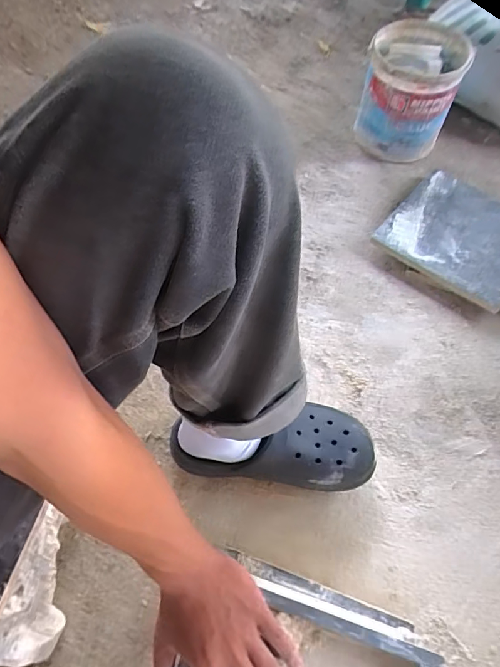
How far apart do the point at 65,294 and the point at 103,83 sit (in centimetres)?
10.2

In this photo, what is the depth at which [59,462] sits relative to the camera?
0.230m

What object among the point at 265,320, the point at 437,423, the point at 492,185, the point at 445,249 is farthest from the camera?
the point at 492,185

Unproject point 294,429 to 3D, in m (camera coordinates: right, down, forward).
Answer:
(0.057, 0.124, 0.563)

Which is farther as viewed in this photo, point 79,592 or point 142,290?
point 79,592

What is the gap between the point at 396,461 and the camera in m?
0.638

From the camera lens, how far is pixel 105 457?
245 mm

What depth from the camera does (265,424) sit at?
0.429m

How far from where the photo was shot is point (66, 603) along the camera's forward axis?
556mm

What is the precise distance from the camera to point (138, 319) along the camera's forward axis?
0.237m

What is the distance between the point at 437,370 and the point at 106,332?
60.4 cm

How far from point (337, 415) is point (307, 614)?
0.801 feet

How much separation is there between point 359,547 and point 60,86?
59.7 centimetres

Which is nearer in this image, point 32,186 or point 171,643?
point 32,186

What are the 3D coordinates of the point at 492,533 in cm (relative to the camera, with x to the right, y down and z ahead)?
(33.5, 27.6, 60.3)

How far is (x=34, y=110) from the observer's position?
193mm

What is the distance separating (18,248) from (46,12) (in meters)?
1.327

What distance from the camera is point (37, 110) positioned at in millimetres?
191

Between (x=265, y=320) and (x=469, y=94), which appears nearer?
(x=265, y=320)

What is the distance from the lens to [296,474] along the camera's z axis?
0.557m

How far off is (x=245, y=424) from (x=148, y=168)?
29.3cm

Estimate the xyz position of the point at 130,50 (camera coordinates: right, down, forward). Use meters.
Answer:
(-0.050, -0.118, 0.181)

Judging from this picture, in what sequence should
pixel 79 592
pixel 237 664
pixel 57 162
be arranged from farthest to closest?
pixel 79 592 > pixel 237 664 > pixel 57 162
